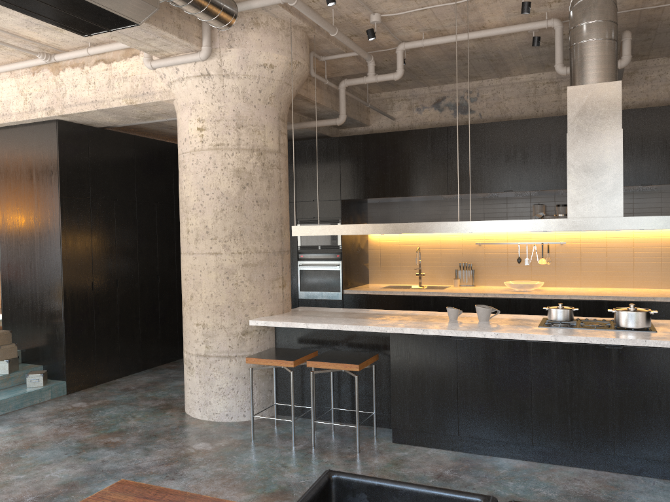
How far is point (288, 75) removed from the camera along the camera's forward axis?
5.44 meters

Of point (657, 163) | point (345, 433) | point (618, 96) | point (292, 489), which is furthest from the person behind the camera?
point (657, 163)

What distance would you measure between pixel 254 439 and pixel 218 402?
2.16 ft

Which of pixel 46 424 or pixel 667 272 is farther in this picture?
pixel 667 272

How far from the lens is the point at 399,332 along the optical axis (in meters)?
4.65

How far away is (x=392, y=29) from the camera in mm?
5949

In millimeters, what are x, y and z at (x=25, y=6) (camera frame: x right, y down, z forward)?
(-1773, -1402, 3328)

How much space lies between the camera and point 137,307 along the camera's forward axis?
737 centimetres

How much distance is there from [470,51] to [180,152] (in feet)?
11.6

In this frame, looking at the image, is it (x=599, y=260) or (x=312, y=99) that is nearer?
(x=312, y=99)

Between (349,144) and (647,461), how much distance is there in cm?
511

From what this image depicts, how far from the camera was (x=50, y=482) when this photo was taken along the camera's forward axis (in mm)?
4092

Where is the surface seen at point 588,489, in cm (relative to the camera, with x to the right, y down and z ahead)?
(166, 157, 380)

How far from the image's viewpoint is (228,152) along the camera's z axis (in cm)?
528

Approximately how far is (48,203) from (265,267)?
2772 mm

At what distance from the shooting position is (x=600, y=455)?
13.4 ft

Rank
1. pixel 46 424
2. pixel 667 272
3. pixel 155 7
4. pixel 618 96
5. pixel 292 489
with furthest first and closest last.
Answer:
pixel 667 272, pixel 46 424, pixel 618 96, pixel 292 489, pixel 155 7

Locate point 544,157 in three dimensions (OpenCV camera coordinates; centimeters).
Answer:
(243, -109, 675)

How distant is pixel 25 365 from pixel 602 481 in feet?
19.4

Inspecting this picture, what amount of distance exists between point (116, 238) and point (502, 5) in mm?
5010

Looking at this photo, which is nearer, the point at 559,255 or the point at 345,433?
the point at 345,433

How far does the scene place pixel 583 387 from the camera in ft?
13.5

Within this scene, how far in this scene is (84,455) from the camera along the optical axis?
4587 mm
